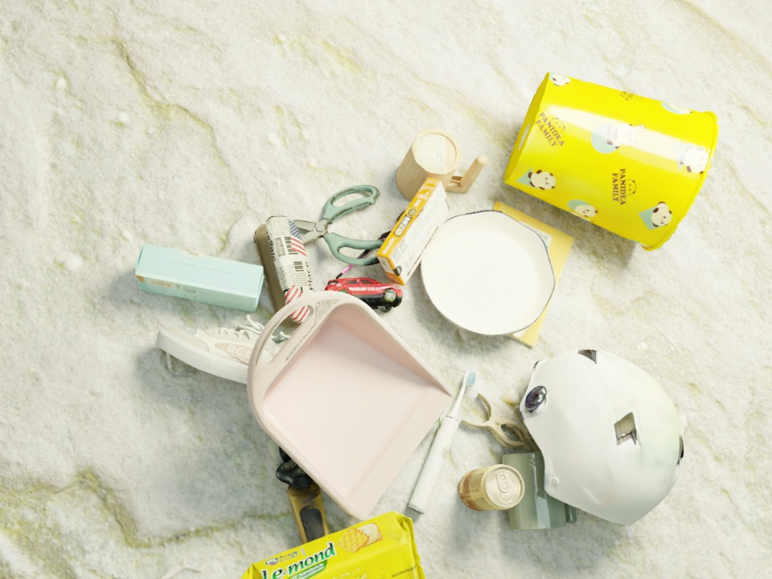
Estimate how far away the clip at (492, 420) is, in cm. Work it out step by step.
Edge pixels: (477, 395), (535, 448)
Physical span ≈ 11.6 cm
Apparent span = sqrt((535 - 477)^2 + (448 - 395)^2) = 79 px
Focal length ≈ 740 px
Distance = focal length * physical span / apparent span = 740 * 11.6 / 79 = 108.7 cm
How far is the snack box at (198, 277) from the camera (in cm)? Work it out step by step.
Edge pixels: (136, 264), (261, 289)
Physical span ≈ 18.3 cm
Apparent span = sqrt((261 - 136)^2 + (289 - 264)^2) = 127 px
Distance = focal length * physical span / apparent span = 740 * 18.3 / 127 = 106.6 cm
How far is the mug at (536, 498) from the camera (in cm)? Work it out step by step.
Edge pixels: (538, 451), (538, 529)
Physical span ≈ 11.1 cm
Apparent span = 529 - 451 = 78 px
Distance = focal length * physical span / apparent span = 740 * 11.1 / 78 = 105.3 cm
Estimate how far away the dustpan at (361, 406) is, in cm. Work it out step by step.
Edge pixels: (269, 320), (408, 459)
Physical span ≈ 25.2 cm
Apparent span = sqrt((408 - 269)^2 + (459 - 320)^2) = 197 px
Distance = focal length * physical span / apparent span = 740 * 25.2 / 197 = 94.7 cm
